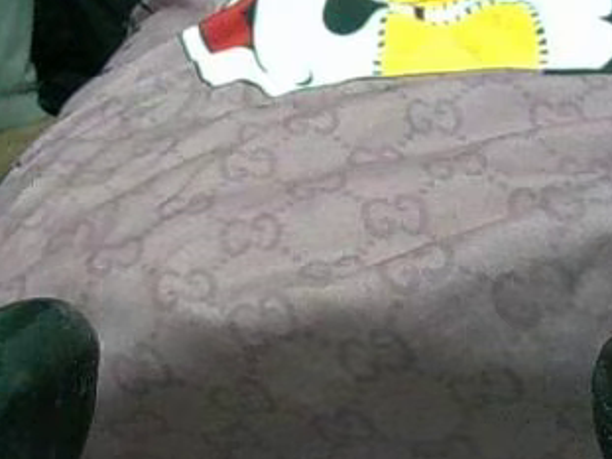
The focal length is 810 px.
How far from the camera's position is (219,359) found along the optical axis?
187 millimetres

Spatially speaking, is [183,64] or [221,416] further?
[183,64]

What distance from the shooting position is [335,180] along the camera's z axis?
0.220m

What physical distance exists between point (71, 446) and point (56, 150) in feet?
0.772

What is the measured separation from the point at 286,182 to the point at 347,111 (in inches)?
1.50

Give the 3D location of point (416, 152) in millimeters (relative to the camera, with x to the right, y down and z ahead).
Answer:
(30, -21, 225)

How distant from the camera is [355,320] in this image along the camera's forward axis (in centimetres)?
18.0

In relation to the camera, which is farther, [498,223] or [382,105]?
[382,105]

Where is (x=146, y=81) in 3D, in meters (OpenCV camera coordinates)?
(-0.068, -0.062, 0.345)

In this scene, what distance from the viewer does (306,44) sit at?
346 mm

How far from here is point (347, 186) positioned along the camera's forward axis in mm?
216

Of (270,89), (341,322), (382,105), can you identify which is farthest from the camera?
(270,89)

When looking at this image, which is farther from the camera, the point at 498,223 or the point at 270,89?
the point at 270,89

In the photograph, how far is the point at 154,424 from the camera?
0.204m

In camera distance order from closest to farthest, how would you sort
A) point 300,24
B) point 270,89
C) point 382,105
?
point 382,105
point 270,89
point 300,24

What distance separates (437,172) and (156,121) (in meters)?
0.131

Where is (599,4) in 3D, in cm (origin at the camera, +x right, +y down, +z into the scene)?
(11.9, -9.1, 33.9)

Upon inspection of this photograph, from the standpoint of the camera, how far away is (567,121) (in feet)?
0.733

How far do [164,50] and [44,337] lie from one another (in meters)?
0.297

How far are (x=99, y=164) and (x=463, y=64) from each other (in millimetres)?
140

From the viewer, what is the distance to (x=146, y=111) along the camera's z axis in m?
0.315

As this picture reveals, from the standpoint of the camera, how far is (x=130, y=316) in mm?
199

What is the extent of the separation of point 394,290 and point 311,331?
0.021 metres
